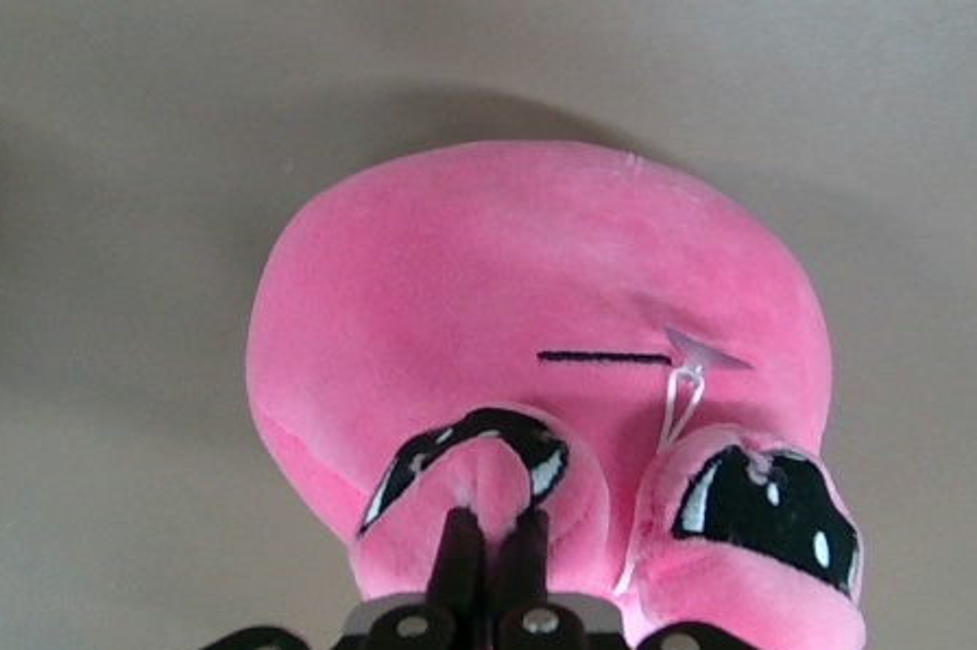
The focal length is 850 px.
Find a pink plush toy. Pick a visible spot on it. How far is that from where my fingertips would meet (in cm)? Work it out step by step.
Where the fingertips would meet: at (497, 555), depth ≈ 16.4 cm
Pink plush toy: at (500, 330), depth ≈ 20.8 cm
Forward = object depth − fingertip depth = 20.8 − 16.4 = 4.4 cm
Right of the fingertips ≈ -0.2 cm
Down from the fingertips ≈ -3.9 cm
Straight-line distance = √(forward² + right² + down²) = √(4.4² + (-0.2)² + (-3.9)²) = 5.9 cm
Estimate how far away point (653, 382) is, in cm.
20.1
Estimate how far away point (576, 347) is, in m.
0.205
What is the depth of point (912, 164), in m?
0.355
